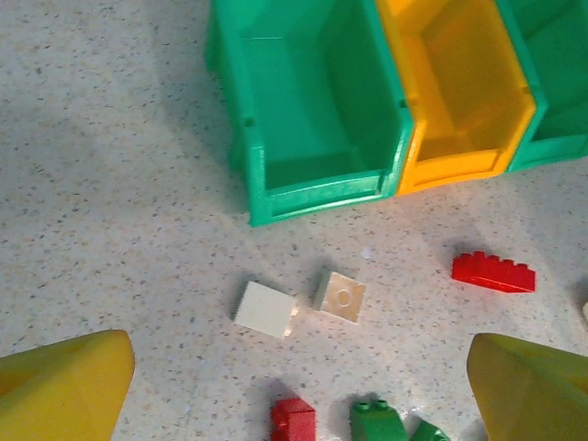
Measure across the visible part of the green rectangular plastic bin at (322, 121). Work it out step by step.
True size: about 12.9 cm
Opposite edges: (229, 114), (398, 77)
Apparent size = sqrt((398 - 229)^2 + (114 - 77)^2) = 173 px
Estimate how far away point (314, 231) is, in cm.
29.8
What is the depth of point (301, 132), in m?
0.311
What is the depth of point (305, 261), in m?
0.290
